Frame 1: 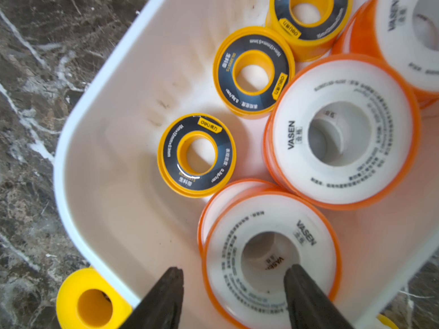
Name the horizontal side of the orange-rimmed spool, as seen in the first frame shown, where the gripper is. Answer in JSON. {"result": "left"}
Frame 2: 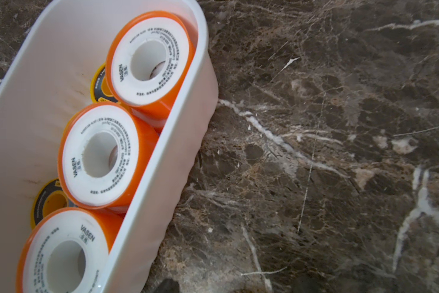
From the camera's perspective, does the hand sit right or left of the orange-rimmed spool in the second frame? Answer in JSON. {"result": "right"}
